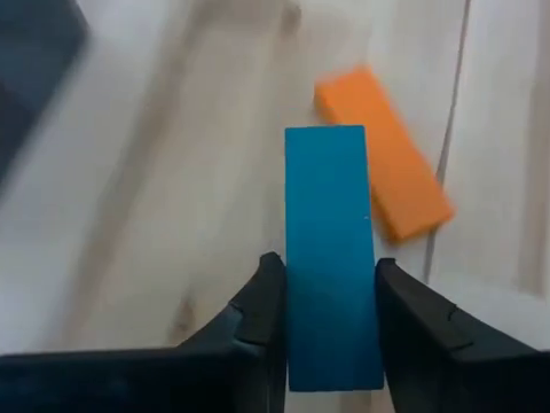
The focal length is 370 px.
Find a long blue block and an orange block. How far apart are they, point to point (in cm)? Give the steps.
Long blue block: at (329, 246), depth ≈ 9.9 cm
Orange block: at (380, 168), depth ≈ 14.0 cm
Gap across the image ≈ 3.4 cm
Depth gap = 14.0 − 9.9 = 4.1 cm
Straight-line distance = √(gap across the image² + depth gap²) = √(3.4² + 4.1²) = 5.3 cm
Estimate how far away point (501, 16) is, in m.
0.180
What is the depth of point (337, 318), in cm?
9.3
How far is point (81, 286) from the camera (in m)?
0.139
